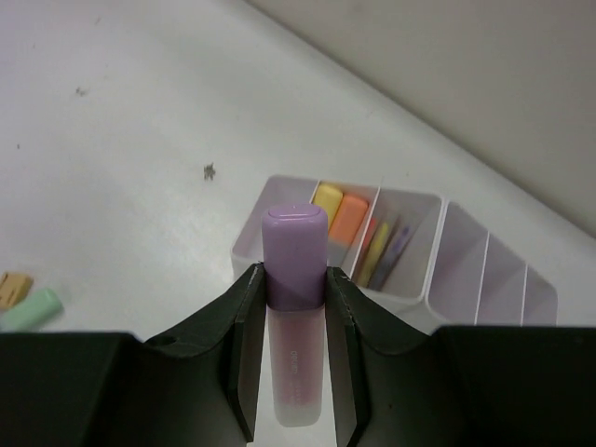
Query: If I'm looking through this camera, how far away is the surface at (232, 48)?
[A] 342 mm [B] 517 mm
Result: B
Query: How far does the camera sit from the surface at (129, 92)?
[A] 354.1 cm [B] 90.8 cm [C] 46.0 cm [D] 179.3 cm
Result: C
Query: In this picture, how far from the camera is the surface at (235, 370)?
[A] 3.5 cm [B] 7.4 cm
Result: B
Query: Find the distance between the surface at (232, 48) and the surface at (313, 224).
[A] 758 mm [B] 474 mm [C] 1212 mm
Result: B
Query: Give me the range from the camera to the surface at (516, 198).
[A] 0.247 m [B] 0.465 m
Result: B
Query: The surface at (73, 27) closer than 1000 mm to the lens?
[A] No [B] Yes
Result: B
